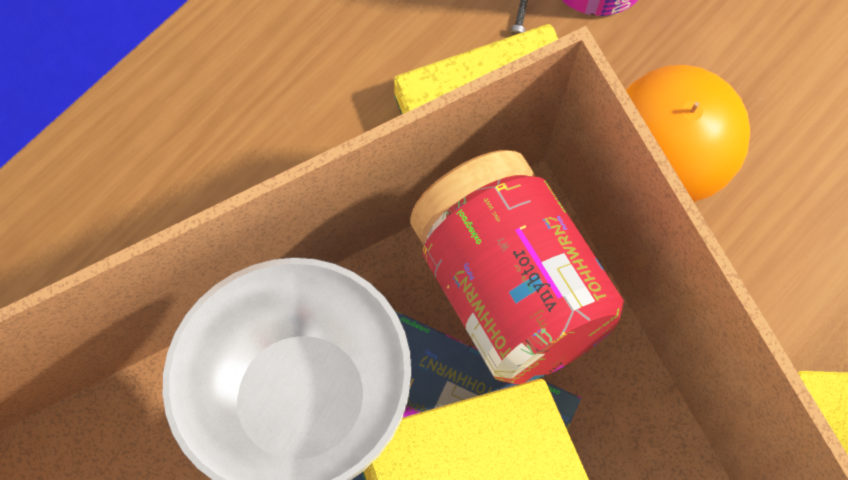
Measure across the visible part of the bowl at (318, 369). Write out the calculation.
Physical size ≈ 11.2 cm
Opposite edges: (164, 369), (410, 369)
Size in pixels = 410 − 164 = 246 px
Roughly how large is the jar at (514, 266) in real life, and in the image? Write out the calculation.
Physical size ≈ 10.8 cm
Opposite edges: (456, 168), (571, 360)
Size in pixels = √((571 − 456)² + (360 − 168)²) = 224 px
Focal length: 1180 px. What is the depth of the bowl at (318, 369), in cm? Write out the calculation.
Depth = focal length × physical size ÷ size in pixels = 1180 × 11.2 ÷ 246 = 53.7 cm
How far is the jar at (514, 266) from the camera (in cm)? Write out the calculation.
Depth = focal length × physical size ÷ size in pixels = 1180 × 10.8 ÷ 224 = 56.9 cm
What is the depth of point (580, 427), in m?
0.668
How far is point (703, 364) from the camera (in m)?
0.608
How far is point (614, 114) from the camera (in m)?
0.556
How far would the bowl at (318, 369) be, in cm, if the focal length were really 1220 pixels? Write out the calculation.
Depth = focal length × physical size ÷ size in pixels = 1220 × 11.2 ÷ 246 = 55.5 cm
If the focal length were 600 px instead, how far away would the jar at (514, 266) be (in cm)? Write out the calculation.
Depth = focal length × physical size ÷ size in pixels = 600 × 10.8 ÷ 224 = 28.9 cm
